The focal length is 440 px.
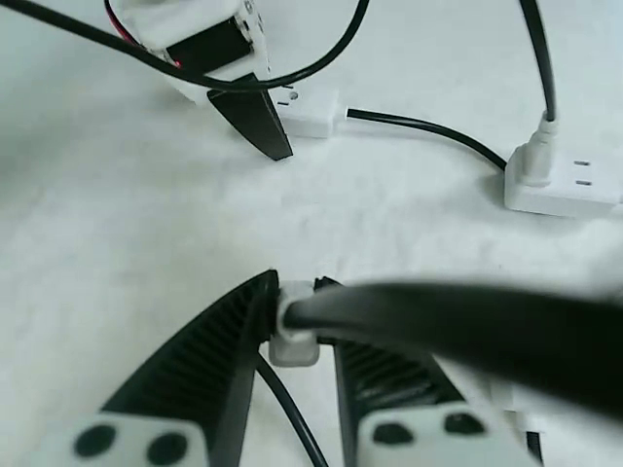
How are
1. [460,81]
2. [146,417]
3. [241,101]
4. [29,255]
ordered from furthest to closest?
1. [460,81]
2. [29,255]
3. [241,101]
4. [146,417]

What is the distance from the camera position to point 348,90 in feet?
0.974

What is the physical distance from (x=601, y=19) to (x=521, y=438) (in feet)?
1.011

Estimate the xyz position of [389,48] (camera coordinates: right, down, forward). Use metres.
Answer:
(0.049, -0.133, 0.315)

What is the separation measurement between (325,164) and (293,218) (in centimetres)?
4.2

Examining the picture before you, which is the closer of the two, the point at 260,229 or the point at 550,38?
the point at 260,229

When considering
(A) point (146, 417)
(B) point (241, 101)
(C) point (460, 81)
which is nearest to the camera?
(A) point (146, 417)

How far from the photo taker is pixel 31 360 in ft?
0.711

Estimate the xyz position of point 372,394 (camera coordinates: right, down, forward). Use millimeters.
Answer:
(10, 32, 87)

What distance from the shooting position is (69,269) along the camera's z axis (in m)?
0.241

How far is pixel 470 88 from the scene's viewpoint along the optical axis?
294mm

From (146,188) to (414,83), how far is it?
187mm

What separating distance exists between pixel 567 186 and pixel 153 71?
10.95 inches

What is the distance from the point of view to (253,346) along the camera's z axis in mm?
110

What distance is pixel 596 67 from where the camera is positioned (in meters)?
0.301

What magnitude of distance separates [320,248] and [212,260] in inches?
2.35

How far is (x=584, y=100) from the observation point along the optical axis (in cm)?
28.6

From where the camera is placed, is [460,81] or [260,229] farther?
[460,81]

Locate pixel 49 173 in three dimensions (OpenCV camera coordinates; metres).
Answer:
(-0.170, -0.038, 0.275)

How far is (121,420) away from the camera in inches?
2.99

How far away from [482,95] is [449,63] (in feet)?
0.117

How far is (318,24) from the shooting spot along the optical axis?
0.329 meters

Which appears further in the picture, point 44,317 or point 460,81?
point 460,81
